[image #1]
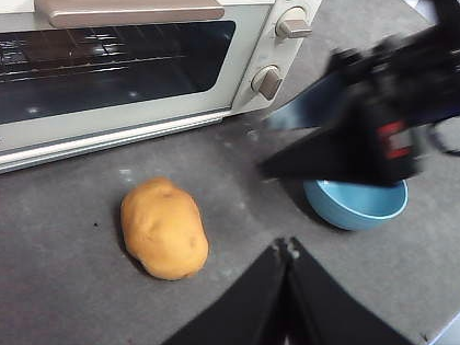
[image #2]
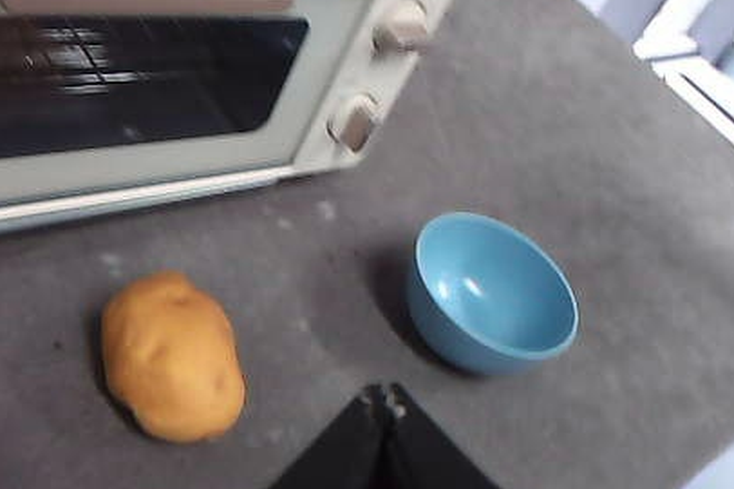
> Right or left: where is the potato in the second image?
left
